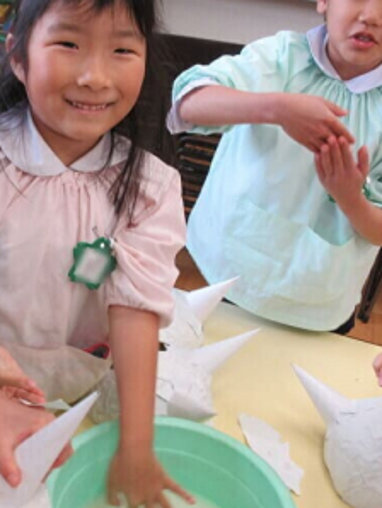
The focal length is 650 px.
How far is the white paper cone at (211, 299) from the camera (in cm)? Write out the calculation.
Edges: (237, 277), (200, 322)
True span ≈ 9.9 cm
Apparent span = √((237 − 200)² + (322 − 277)²) = 58 px
Depth = focal length × true span / apparent span = 650 × 9.9 / 58 = 110.9 cm
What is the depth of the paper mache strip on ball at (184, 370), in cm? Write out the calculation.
Edges: (90, 417), (257, 331)
True span ≈ 26.2 cm
Apparent span = √((257 − 90)² + (417 − 331)²) = 188 px
Depth = focal length × true span / apparent span = 650 × 26.2 / 188 = 90.6 cm
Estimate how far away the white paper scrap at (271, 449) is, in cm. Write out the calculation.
Edges: (240, 414), (302, 480)
True span ≈ 12.6 cm
Apparent span = √((302 − 240)² + (480 − 414)²) = 91 px
Depth = focal length × true span / apparent span = 650 × 12.6 / 91 = 90.0 cm
